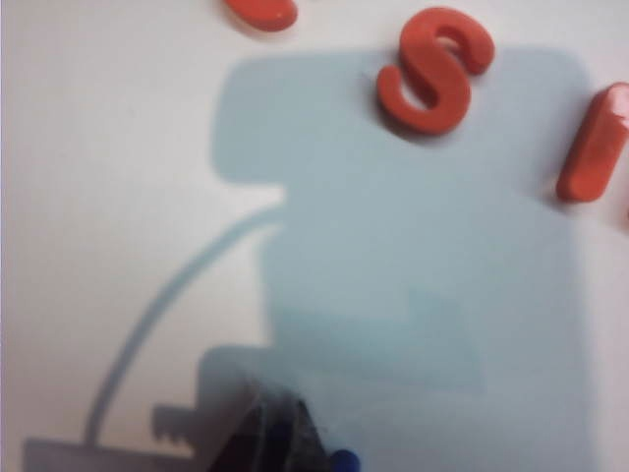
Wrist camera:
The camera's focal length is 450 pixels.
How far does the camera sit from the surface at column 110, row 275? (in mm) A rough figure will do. 109 mm
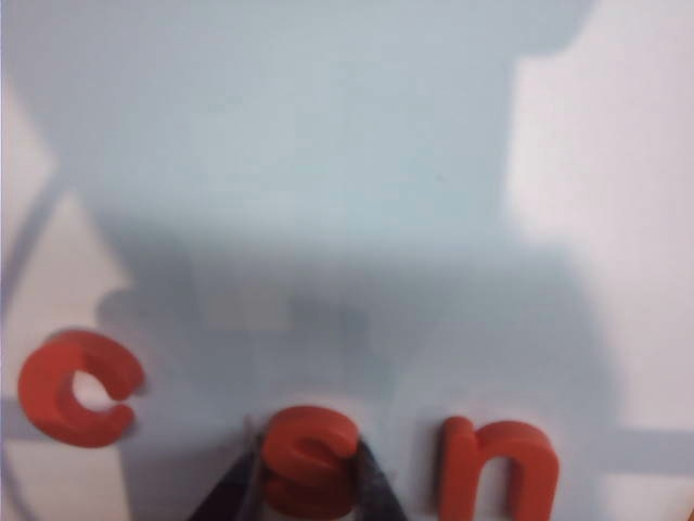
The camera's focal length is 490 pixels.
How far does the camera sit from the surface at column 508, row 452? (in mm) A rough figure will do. 95 mm
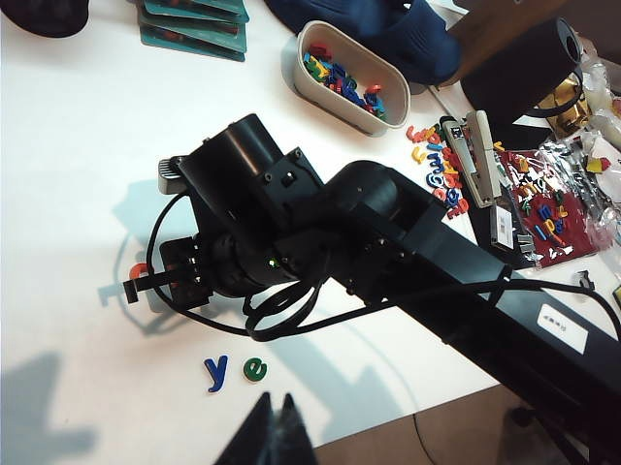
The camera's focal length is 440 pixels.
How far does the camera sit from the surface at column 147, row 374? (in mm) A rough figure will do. 410 mm
